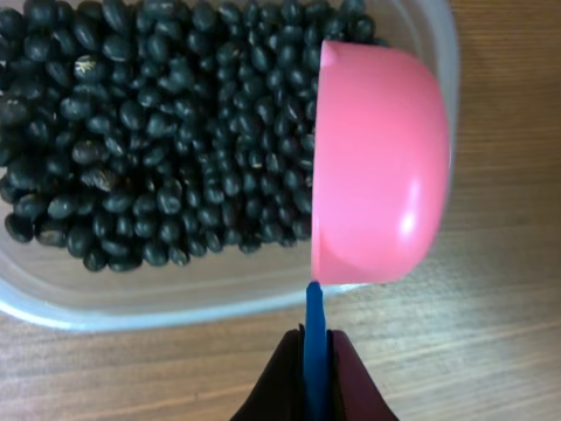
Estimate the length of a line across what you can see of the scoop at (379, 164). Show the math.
Real span ~ 3.8 cm
Opposite edges: (315, 162), (448, 167)
Span in the image = sqrt((448 - 315)**2 + (167 - 162)**2) = 133 px
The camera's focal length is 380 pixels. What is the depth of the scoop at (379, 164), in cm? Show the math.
Depth = focal length * real span / span in the image = 380 * 3.8 / 133 = 10.9 cm
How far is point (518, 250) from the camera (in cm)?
25.5
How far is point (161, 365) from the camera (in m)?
0.215
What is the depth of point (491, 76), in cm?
21.1
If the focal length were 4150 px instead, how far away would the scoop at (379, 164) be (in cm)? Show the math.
Depth = focal length * real span / span in the image = 4150 * 3.8 / 133 = 118.6 cm
